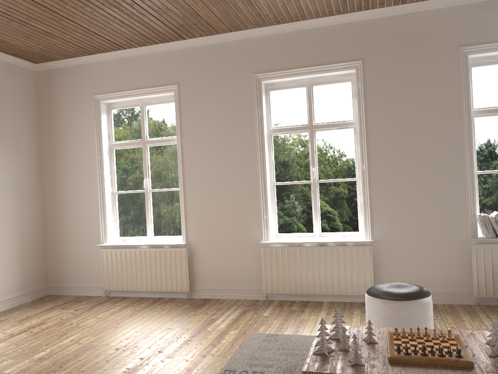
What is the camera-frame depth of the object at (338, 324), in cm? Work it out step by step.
Opposite edges: (338, 306), (329, 339)
True size across the view ≈ 21.7 cm
Size in pixels = √((338 − 329)² + (339 − 306)²) = 34 px
Focal length ≈ 430 px
Depth = focal length × true size ÷ size in pixels = 430 × 21.7 ÷ 34 = 274.4 cm
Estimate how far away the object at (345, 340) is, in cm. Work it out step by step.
Opposite edges: (343, 326), (340, 350)
True size across the view ≈ 14.6 cm
Size in pixels = √((343 − 340)² + (350 − 326)²) = 24 px
Depth = focal length × true size ÷ size in pixels = 430 × 14.6 ÷ 24 = 261.6 cm
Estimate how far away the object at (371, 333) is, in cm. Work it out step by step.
Opposite edges: (368, 320), (375, 343)
True size across the view ≈ 15.2 cm
Size in pixels = √((375 − 368)² + (343 − 320)²) = 24 px
Depth = focal length × true size ÷ size in pixels = 430 × 15.2 ÷ 24 = 272.3 cm
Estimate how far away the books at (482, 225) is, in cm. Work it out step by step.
Opposite edges: (478, 214), (487, 237)
True size across the view ≈ 25.7 cm
Size in pixels = √((487 − 478)² + (237 − 214)²) = 25 px
Depth = focal length × true size ÷ size in pixels = 430 × 25.7 ÷ 25 = 442.0 cm
